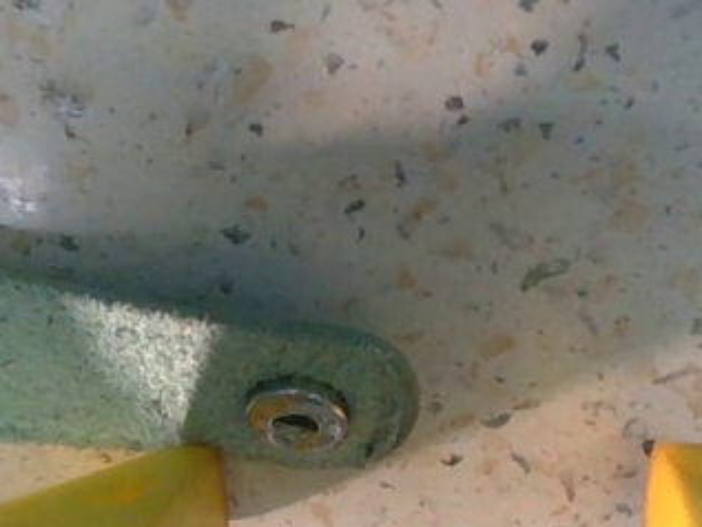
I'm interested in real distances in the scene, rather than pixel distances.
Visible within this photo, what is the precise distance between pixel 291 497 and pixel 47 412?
27mm

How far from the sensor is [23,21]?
0.248 ft

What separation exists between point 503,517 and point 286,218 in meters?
0.04

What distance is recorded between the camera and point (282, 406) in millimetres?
90

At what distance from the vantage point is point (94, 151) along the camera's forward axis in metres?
0.08

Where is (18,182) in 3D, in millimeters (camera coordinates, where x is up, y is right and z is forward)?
(8, -31, 83)

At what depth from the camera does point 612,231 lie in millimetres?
84

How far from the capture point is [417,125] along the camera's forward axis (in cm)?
8.0

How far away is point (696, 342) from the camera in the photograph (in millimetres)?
90

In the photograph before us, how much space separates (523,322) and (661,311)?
0.047ft

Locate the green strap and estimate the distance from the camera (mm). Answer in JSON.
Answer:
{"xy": [45, 362], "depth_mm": 89}

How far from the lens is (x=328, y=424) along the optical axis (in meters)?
0.09

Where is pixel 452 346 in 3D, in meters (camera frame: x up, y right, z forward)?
(-0.008, 0.011, 0.090)

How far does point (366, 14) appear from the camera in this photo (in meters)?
0.07
